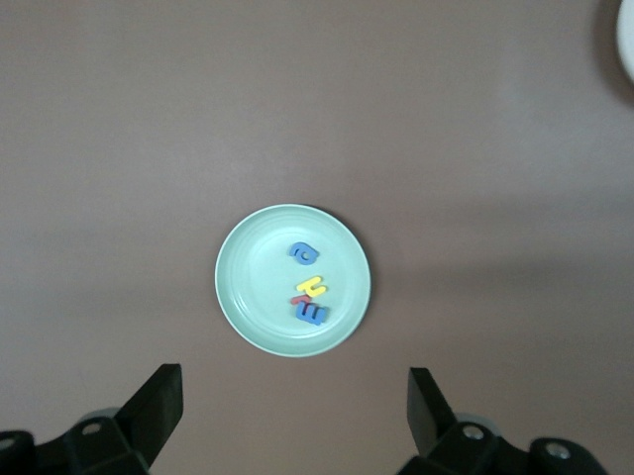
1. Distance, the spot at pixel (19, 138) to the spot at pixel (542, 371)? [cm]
about 77cm
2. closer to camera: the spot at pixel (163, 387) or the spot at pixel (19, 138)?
the spot at pixel (163, 387)
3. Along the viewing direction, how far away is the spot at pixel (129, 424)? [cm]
about 11cm
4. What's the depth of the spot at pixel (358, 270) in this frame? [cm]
about 49cm
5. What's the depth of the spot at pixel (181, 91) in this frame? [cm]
about 49cm
